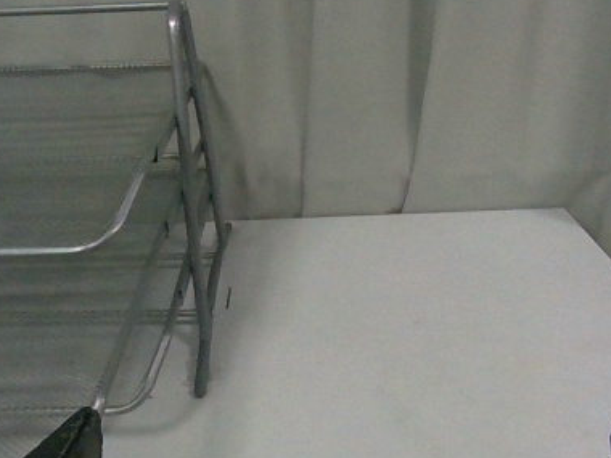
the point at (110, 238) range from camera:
366 mm
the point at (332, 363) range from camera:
526 mm
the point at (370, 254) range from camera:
681 mm
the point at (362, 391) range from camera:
497 mm
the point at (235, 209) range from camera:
747 mm
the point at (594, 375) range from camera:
511 mm
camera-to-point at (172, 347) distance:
544 mm
